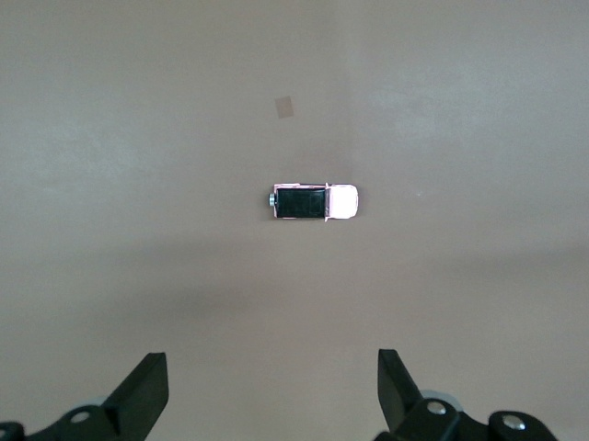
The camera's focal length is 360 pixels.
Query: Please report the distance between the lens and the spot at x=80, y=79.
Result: approx. 53 cm
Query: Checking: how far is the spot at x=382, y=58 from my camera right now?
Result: approx. 52 cm
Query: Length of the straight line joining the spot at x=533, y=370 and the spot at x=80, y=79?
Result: approx. 86 cm
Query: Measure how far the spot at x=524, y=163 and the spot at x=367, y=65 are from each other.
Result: approx. 28 cm
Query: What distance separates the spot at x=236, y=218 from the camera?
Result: approx. 56 cm
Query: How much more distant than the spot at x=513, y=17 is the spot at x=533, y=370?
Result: approx. 8 cm
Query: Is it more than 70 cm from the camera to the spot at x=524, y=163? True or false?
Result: false
